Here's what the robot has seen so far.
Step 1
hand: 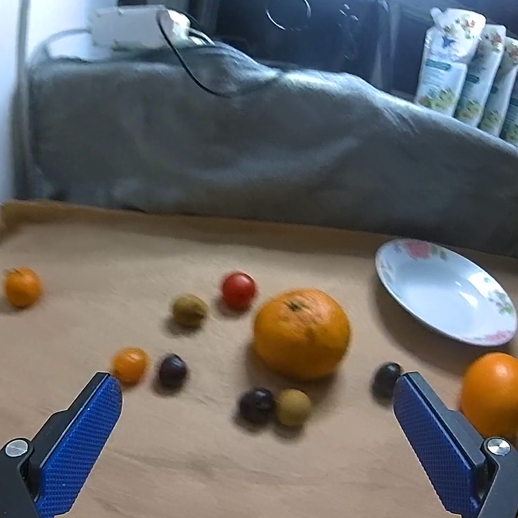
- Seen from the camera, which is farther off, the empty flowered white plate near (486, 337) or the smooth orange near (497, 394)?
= empty flowered white plate
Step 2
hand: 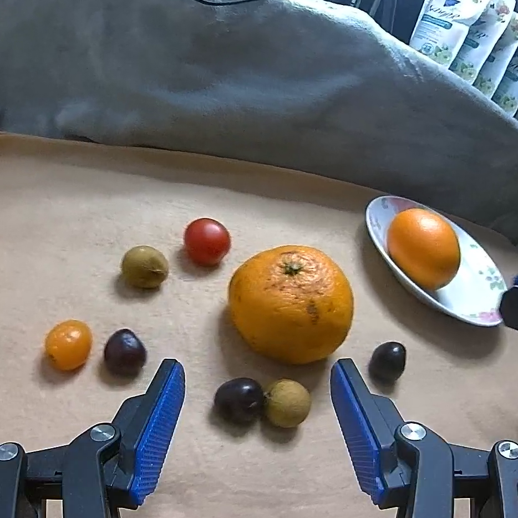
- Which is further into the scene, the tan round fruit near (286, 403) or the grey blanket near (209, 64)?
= grey blanket
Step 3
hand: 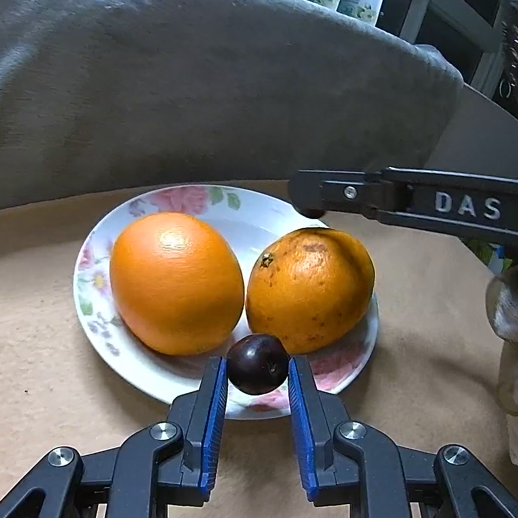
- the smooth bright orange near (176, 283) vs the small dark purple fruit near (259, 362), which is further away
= smooth bright orange
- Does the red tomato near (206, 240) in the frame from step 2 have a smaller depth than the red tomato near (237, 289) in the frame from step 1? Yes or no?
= yes
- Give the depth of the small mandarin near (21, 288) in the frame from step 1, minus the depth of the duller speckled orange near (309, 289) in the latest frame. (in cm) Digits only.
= 9.5
